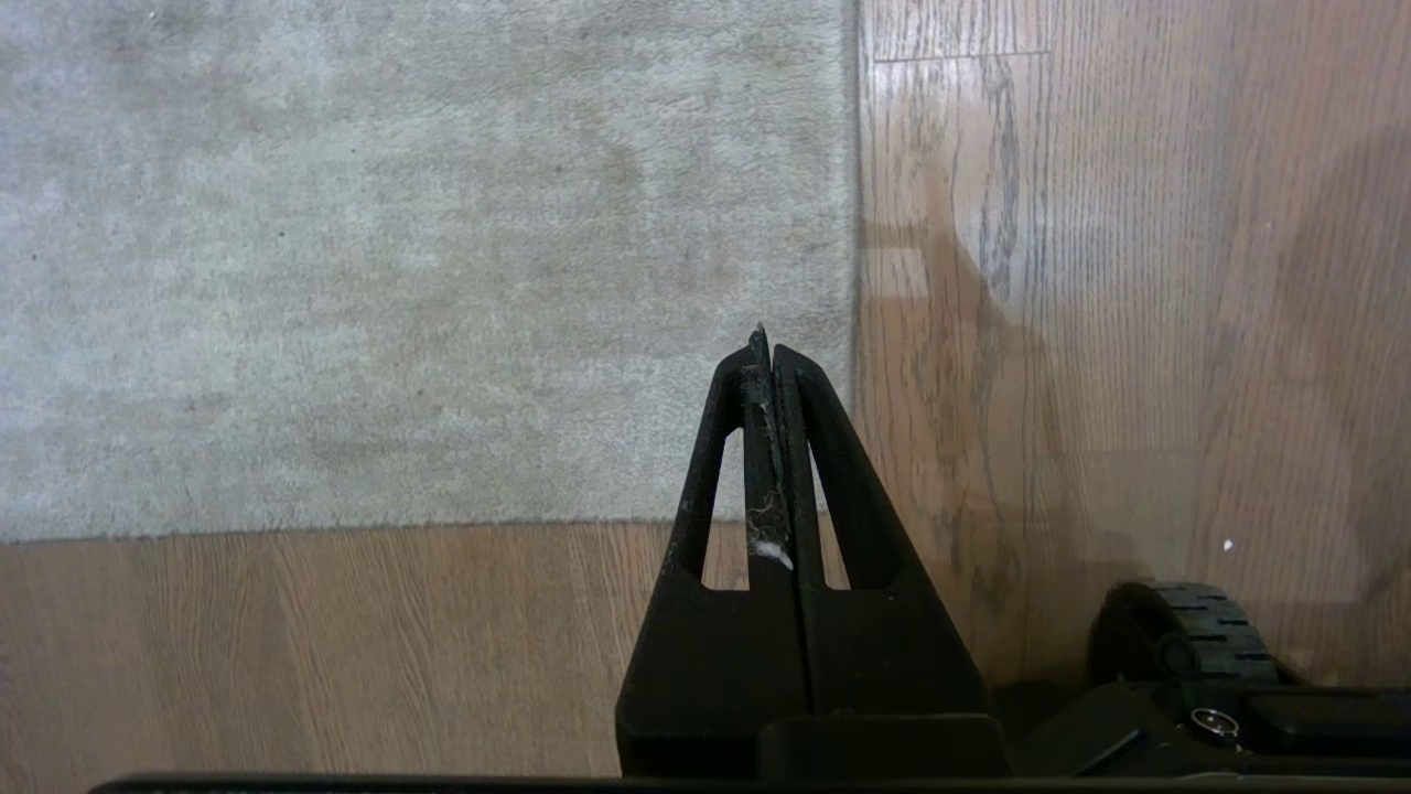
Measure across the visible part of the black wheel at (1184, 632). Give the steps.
True size ≈ 12.4 cm
Opposite edges: (1091, 634), (1256, 632)
Size in pixels = √((1256 − 1091)² + (634 − 632)²) = 165 px
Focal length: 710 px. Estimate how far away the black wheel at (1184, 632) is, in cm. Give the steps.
Depth = focal length × true size / size in pixels = 710 × 12.4 / 165 = 53.4 cm
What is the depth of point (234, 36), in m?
0.515
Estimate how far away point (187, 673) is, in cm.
63.8
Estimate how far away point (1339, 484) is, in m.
0.559
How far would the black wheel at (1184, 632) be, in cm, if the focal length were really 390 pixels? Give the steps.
Depth = focal length × true size / size in pixels = 390 × 12.4 / 165 = 29.3 cm
